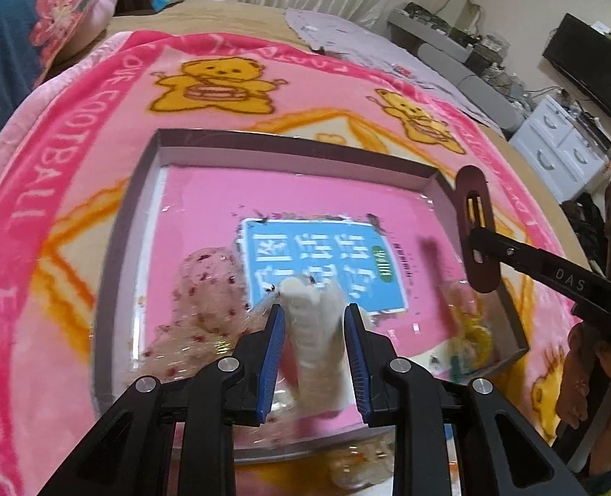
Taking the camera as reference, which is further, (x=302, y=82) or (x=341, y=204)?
(x=302, y=82)

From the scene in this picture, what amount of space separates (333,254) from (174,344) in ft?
0.440

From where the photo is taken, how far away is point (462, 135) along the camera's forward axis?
0.520 m

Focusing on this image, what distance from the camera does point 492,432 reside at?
0.044 meters

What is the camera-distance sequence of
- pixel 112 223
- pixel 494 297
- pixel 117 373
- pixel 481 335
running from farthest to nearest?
1. pixel 494 297
2. pixel 481 335
3. pixel 112 223
4. pixel 117 373

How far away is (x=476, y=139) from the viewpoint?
551 mm

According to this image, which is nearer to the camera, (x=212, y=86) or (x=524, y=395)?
(x=524, y=395)

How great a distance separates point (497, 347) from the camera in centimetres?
19.6

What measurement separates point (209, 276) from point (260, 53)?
486 millimetres

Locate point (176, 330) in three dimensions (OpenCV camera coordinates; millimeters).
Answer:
(-63, 40, 119)

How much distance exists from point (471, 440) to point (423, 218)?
261 millimetres

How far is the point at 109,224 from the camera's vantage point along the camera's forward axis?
172mm

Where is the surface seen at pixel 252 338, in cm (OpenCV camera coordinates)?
(-1.9, 3.2, 9.3)

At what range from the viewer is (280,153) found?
0.789 feet

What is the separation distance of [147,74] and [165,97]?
10.0cm

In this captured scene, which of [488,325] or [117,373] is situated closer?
[117,373]

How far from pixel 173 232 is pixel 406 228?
0.212 metres

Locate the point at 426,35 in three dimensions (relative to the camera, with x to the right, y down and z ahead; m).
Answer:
(1.032, -1.834, 1.671)

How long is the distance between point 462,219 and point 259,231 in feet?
0.536

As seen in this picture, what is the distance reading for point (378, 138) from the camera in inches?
14.15

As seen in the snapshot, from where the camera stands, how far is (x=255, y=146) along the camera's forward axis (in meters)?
0.229

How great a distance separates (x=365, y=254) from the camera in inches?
8.67

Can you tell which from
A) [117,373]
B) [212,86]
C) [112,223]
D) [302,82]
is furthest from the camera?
[302,82]
